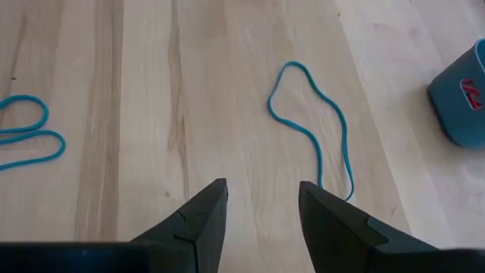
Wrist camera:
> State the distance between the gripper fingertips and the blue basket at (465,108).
26.2cm.
